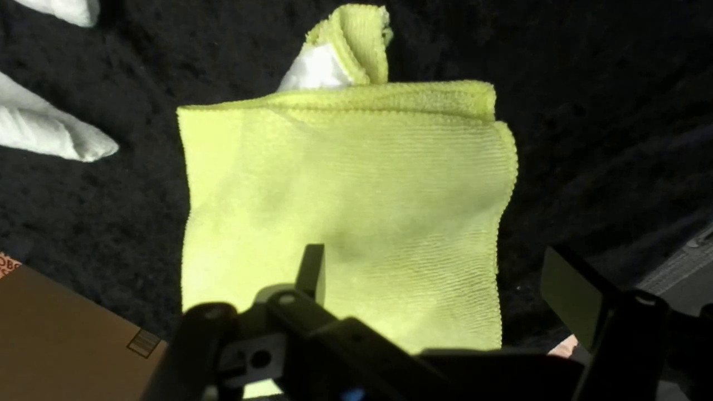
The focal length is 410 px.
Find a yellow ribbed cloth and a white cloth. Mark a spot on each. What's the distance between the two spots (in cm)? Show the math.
Yellow ribbed cloth: at (365, 169), depth ≈ 17.1 cm
White cloth: at (40, 130), depth ≈ 18.1 cm
Difference across the image ≈ 14.5 cm
Depth difference = 18.1 − 17.1 = 1.0 cm
Straight-line distance = √(difference across the image² + depth difference²) = √(14.5² + 1.0²) = 14.5 cm
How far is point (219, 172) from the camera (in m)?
0.18
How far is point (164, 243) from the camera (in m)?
0.24
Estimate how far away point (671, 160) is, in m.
0.18
